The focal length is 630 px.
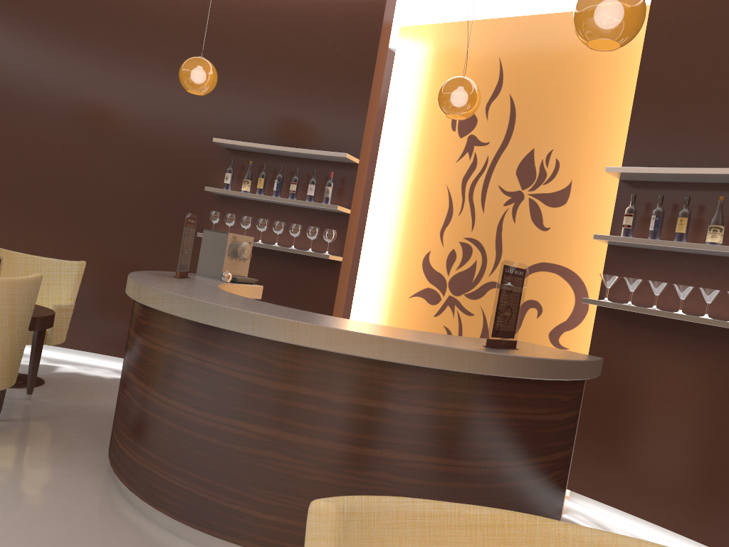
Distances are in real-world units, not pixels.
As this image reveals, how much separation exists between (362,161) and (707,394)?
324 centimetres

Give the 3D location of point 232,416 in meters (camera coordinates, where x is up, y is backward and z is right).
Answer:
(-0.63, -2.78, -0.58)

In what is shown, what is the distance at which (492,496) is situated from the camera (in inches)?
113

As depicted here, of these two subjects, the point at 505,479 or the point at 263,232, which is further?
the point at 263,232

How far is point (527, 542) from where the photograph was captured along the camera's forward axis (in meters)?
1.12

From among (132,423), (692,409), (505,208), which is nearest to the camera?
(132,423)

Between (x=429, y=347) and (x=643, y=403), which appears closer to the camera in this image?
(x=429, y=347)

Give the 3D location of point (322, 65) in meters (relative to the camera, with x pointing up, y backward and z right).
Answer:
(1.88, -5.71, -0.38)

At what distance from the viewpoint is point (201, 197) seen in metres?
5.98

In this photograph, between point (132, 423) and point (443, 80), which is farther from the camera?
point (443, 80)

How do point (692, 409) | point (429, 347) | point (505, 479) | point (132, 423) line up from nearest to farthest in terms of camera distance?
point (429, 347) < point (505, 479) < point (132, 423) < point (692, 409)

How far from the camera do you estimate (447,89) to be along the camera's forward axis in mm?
4294

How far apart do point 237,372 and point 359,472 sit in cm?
68

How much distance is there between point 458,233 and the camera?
19.0 feet

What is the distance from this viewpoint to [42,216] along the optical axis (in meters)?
6.04

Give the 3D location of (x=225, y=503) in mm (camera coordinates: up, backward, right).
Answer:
(-1009, -2767, -610)

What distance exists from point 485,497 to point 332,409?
32.5 inches

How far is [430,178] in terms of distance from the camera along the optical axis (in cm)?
601

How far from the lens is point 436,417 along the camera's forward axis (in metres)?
2.72

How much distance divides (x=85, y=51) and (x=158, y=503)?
15.6 ft

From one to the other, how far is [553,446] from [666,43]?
9.26 feet

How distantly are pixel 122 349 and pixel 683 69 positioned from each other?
5234 mm

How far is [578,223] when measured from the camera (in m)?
5.19
